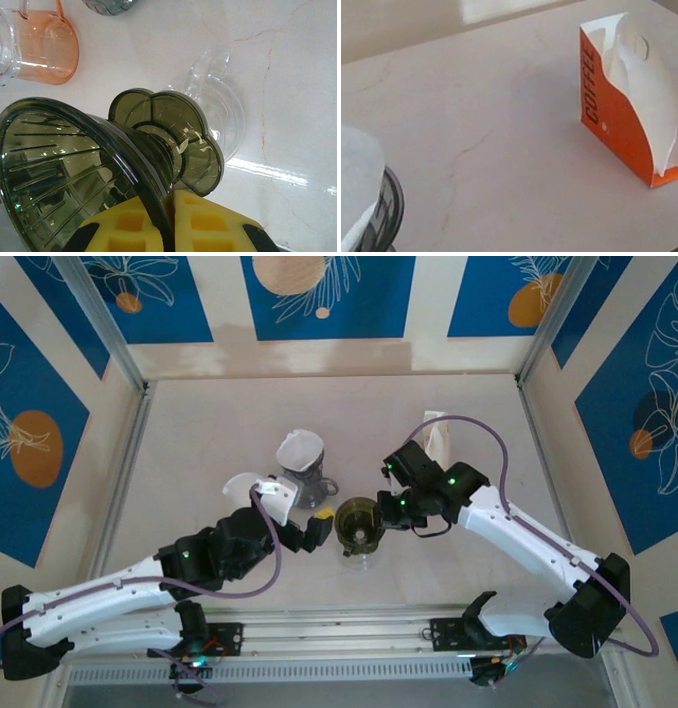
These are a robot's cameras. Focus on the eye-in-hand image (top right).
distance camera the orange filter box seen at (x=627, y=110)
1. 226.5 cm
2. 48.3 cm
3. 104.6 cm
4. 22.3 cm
2.

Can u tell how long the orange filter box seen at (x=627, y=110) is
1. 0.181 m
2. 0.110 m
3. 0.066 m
1.

